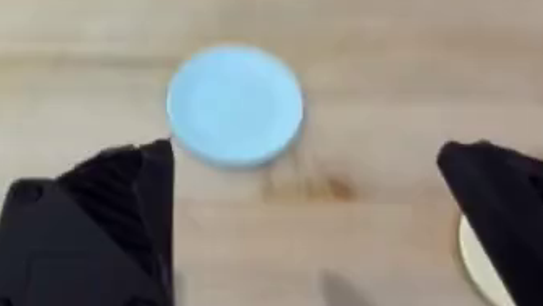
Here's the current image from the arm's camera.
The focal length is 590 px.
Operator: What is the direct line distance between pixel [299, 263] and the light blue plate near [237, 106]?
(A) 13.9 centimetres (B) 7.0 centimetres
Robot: (A) 13.9 centimetres
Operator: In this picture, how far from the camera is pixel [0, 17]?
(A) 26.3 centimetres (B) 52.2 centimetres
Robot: (B) 52.2 centimetres
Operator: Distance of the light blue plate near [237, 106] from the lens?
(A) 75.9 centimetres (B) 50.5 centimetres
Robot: (B) 50.5 centimetres
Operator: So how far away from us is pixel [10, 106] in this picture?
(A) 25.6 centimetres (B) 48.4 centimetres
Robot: (B) 48.4 centimetres
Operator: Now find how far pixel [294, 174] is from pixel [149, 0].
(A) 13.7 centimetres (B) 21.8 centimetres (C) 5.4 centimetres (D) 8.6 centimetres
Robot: (B) 21.8 centimetres
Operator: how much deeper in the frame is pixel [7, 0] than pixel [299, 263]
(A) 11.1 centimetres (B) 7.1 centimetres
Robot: (B) 7.1 centimetres
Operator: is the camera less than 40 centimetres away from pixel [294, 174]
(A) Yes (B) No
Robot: (B) No
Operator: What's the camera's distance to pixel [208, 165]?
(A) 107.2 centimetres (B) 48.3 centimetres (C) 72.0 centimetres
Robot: (B) 48.3 centimetres
